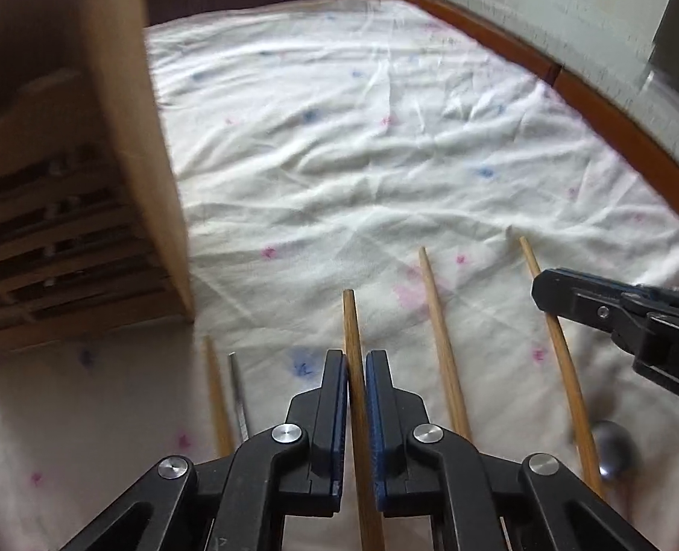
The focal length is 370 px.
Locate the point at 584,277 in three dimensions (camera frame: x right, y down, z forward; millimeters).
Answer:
(118, 2, 153)

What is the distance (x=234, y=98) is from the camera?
0.292 m

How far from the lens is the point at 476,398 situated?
6.38 inches

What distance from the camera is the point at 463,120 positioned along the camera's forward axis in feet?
0.963

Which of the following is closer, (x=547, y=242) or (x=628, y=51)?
(x=547, y=242)

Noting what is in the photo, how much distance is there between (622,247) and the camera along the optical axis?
0.223m

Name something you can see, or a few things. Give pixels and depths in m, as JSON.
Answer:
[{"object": "thin metal utensil", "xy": [238, 398], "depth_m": 0.156}, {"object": "wooden utensil holder", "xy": [49, 193], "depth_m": 0.089}, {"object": "wooden chopstick", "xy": [351, 326], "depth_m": 0.170}]

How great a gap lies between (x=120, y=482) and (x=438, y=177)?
25.9 cm

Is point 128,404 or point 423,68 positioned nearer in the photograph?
point 128,404

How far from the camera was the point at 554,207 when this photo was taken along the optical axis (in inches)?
9.46

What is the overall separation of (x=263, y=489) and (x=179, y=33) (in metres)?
0.505

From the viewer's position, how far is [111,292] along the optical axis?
0.142 m

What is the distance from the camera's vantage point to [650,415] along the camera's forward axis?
152 millimetres

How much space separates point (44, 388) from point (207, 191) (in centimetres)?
15.6

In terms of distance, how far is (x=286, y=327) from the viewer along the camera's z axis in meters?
0.178

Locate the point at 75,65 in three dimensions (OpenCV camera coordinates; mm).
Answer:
(-67, -51, 65)

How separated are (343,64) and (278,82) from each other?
0.075m

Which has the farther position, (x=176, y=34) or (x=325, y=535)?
(x=176, y=34)
